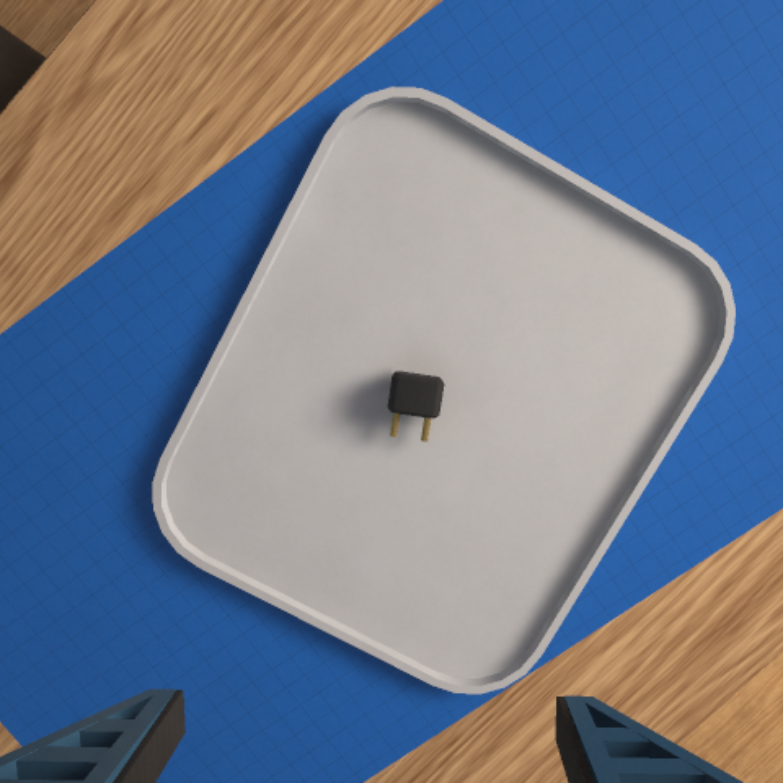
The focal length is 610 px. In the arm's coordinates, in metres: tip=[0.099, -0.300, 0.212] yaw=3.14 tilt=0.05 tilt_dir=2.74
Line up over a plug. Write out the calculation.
Plug: pixel (415, 398)
Where the gripper would land: (393, 416)
Error right in the picture ≈ 0.013 m
Error up in the picture ≈ 0.012 m
Picture right, in the arm's axes = (cos(yaw), sin(yaw)) = (cos(3.14), sin(3.14)) = (-1.000, 0.002)
Picture up, in the arm's axes = (-sin(yaw), cos(yaw)) = (-0.002, -1.000)
Move = error right · picture right + error up · picture up = 0.013 · (-1.000, 0.002) + 0.012 · (-0.002, -1.000) = (-0.013, -0.012) m
New position = tip + move = (0.099, -0.300) + (-0.013, -0.012) = (0.086, -0.312) m
Distance to move = √((-0.013)² + (-0.012)²) = 0.018 m
Already lined up (within 0.02 m)? 0.018 < 0.02, so yes
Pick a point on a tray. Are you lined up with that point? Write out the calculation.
Tray: pixel (521, 354)
Where the gripper would land: (393, 416)
Error right in the picture ≈ 0.079 m
Error up in the picture ≈ 0.036 m
Picture right, in the arm's axes = (cos(yaw), sin(yaw)) = (cos(3.14), sin(3.14)) = (-1.000, 0.002)
Picture up, in the arm's axes = (-sin(yaw), cos(yaw)) = (-0.002, -1.000)
Move = error right · picture right + error up · picture up = 0.079 · (-1.000, 0.002) + 0.036 · (-0.002, -1.000) = (-0.079, -0.036) m
New position = tip + move = (0.099, -0.300) + (-0.079, -0.036) = (0.020, -0.336) m
Distance to move = √((-0.079)² + (-0.036)²) = 0.087 m
Lined up (within 0.02 m)? 0.087 ≥ 0.02, so no
